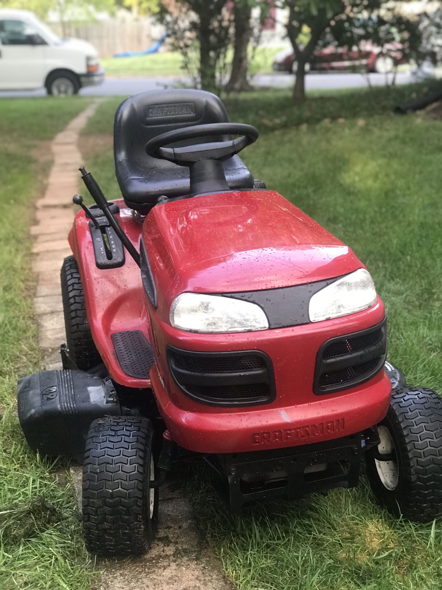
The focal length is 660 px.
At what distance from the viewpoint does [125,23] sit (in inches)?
1253

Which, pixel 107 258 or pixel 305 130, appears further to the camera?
pixel 305 130

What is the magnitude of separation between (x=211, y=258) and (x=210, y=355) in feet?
0.94

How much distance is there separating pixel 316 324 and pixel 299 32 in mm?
9233

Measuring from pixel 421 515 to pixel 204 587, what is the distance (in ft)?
2.31

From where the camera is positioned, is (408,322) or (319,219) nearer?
(408,322)

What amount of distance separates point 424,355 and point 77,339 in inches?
61.6

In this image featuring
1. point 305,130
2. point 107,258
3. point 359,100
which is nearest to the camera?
point 107,258

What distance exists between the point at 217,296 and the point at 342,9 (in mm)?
7063

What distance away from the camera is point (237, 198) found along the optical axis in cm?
218

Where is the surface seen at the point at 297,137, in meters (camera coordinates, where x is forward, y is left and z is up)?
(7.95, -0.93, 1.90)

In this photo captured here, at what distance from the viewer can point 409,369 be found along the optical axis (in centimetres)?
295

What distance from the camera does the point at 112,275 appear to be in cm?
253

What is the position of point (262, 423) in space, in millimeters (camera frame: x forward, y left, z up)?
(1711, -108, -333)

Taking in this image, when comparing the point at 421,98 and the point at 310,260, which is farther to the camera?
the point at 421,98

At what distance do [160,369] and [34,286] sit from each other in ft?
8.46

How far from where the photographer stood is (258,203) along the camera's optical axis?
2.16 meters

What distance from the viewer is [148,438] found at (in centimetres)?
201

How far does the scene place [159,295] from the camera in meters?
1.89

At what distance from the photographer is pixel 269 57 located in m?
20.5

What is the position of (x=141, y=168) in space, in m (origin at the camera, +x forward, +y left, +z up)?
(2.95, 0.36, 0.57)

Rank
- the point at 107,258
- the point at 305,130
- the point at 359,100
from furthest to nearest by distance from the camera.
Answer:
the point at 359,100
the point at 305,130
the point at 107,258

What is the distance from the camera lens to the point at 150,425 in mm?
2090
